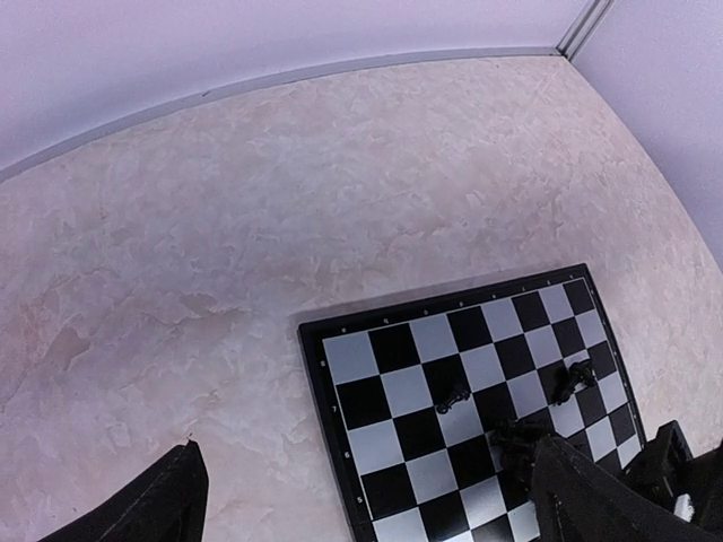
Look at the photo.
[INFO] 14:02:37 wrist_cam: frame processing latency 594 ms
Along the tool's pointing axis, how far past the tip is the board at <384, 419> (inches)?
=> 4.9
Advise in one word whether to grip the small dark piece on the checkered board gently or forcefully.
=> Gently
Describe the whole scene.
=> A black and white checkered board lies at an angle on a pale, mottled surface, with a few small dark pieces on it. Dark gripper fingers reach in from the bottom of the view, and plain pale walls rise behind the surface.
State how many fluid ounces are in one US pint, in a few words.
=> 16 fluid ounces
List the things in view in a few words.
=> Checkered board, dark pieces, gripper fingers, pale walls
how far left or right do the fingers have to go to be in line with the board at <384, 419>
Report lengths in inches.
=> right: 0.5
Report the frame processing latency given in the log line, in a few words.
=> 594 ms
